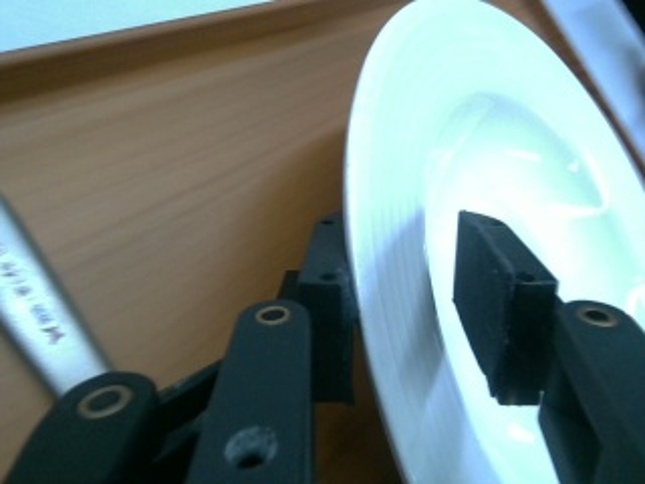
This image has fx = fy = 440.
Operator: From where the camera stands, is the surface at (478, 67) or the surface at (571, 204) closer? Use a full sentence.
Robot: Of the surface at (478, 67) and the surface at (571, 204), nearest the camera position is the surface at (478, 67).
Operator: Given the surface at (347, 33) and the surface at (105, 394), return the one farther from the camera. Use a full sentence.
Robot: Ranking the surface at (347, 33) and the surface at (105, 394) by depth, the farther comes out as the surface at (347, 33).
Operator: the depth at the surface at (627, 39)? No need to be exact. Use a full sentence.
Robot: The photo places the surface at (627, 39) at a depth of 371 mm.
